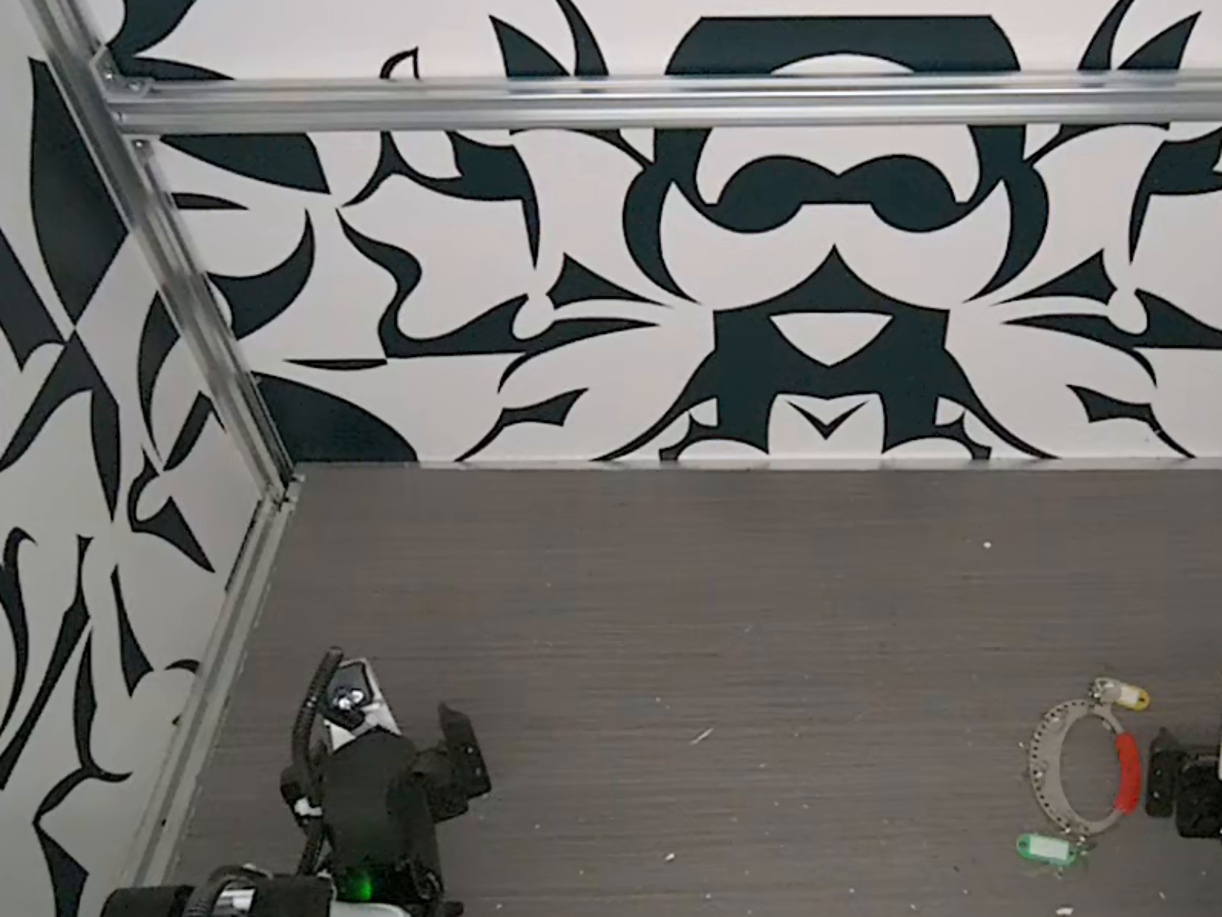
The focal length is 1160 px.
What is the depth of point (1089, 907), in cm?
92.6
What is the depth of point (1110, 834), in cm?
95.7
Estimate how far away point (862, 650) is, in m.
1.082
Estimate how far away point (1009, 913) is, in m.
0.924
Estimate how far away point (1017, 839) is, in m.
0.958
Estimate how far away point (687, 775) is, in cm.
100.8
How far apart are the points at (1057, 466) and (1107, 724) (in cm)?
33.8
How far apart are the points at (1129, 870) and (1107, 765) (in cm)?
9.5
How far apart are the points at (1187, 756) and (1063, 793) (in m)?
0.150
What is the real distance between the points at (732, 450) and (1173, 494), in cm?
48.2
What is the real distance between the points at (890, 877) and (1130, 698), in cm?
28.4
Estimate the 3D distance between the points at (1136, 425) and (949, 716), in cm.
42.6
